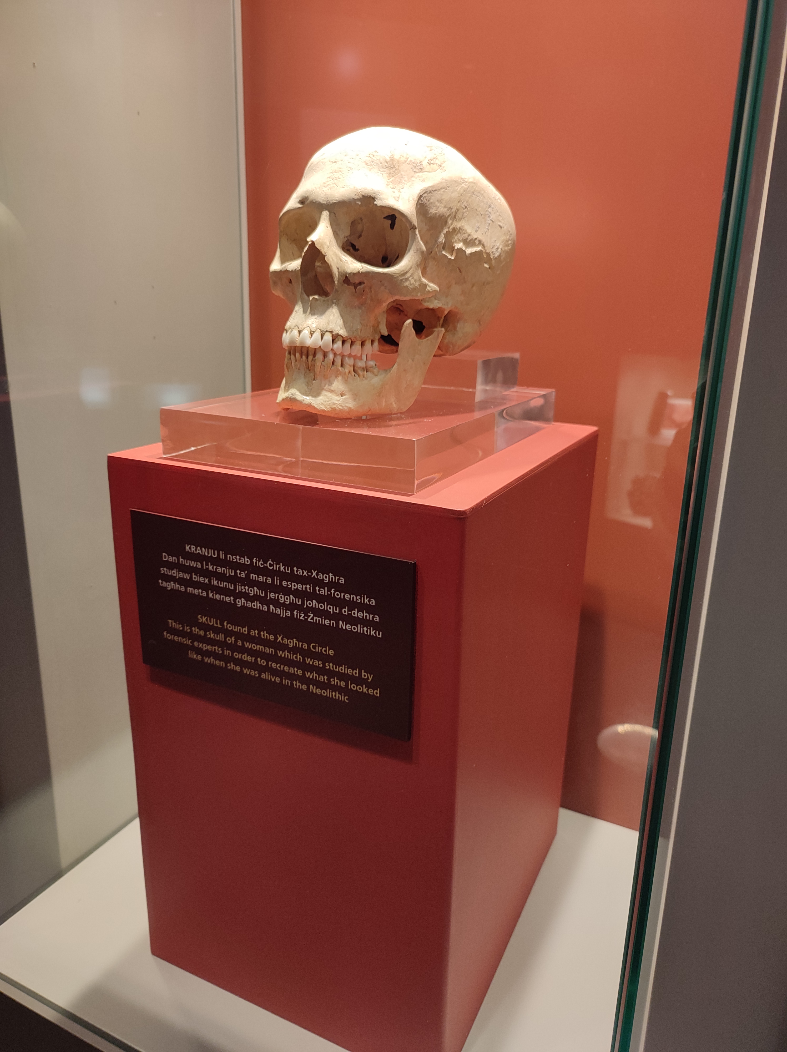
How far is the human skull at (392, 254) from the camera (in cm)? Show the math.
Edge pixels: (388, 127), (388, 414)
Physical span ≈ 19.0 cm
Span in pixels = 414 − 127 = 287 px
Focal length ≈ 760 px
Distance = focal length × physical span ÷ span in pixels = 760 × 19.0 ÷ 287 = 50.3 cm
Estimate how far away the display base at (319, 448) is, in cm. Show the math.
Edge pixels: (183, 460), (554, 390)
Physical span ≈ 26.9 cm
Span in pixels = √((554 − 183)² + (460 − 390)²) = 378 px
Distance = focal length × physical span ÷ span in pixels = 760 × 26.9 ÷ 378 = 54.1 cm
